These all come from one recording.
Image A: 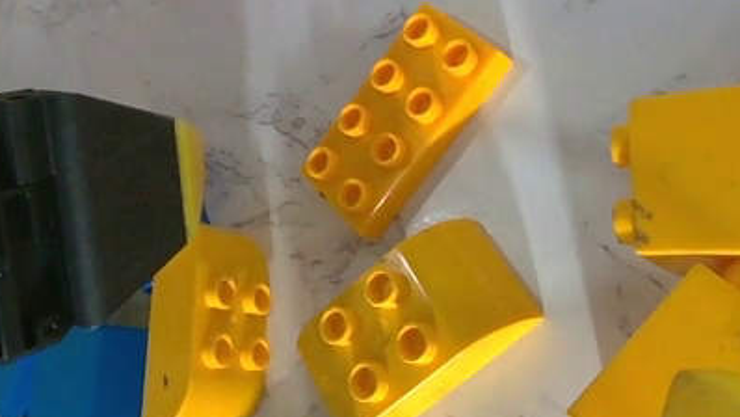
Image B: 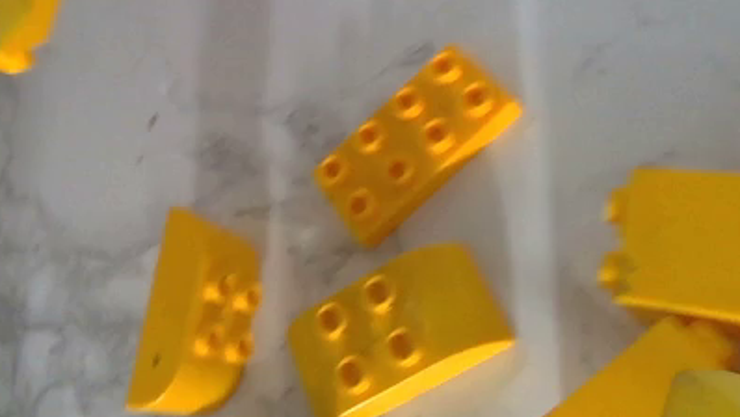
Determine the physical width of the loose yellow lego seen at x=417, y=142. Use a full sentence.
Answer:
A gripper closing on the loose yellow lego seen at x=417, y=142 needs an opening of about 31 millimetres.
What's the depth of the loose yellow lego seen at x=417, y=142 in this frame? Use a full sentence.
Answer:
The z-distance from the camera to the loose yellow lego seen at x=417, y=142 is 226 millimetres.
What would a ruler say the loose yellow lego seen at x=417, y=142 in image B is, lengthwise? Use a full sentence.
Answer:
The longest measurement of the loose yellow lego seen at x=417, y=142 in image B is around 64 millimetres.
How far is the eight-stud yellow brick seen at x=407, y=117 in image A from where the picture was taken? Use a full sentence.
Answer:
The distance between the lens and the eight-stud yellow brick seen at x=407, y=117 in image A is 205 millimetres.
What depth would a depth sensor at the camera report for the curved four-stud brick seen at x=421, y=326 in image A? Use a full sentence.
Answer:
Looking through the camera, the curved four-stud brick seen at x=421, y=326 in image A is about 171 millimetres away.
